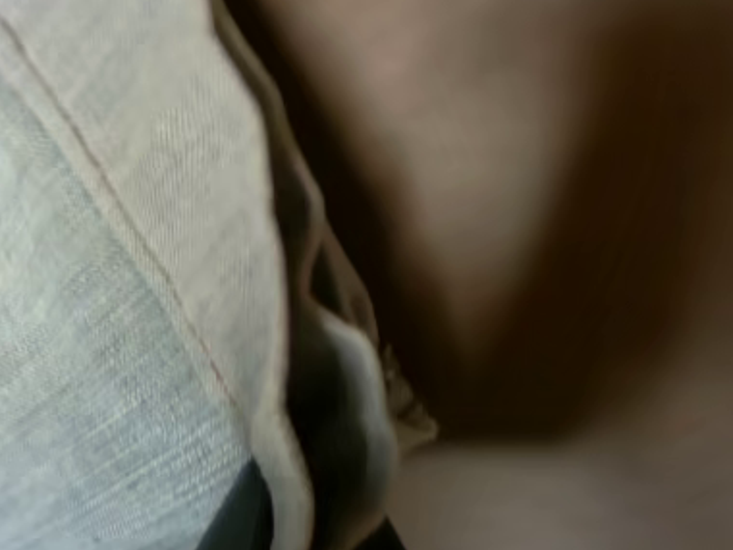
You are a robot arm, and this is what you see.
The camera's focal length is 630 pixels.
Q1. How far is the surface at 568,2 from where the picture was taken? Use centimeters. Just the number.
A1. 7.8

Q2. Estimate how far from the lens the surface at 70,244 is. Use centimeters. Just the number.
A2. 11.1

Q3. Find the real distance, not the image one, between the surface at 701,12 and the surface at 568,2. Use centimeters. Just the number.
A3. 1.5

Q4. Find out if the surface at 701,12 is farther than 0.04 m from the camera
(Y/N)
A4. Y

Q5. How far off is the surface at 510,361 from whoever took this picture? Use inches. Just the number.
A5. 3.7

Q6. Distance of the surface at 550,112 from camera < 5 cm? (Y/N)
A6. N

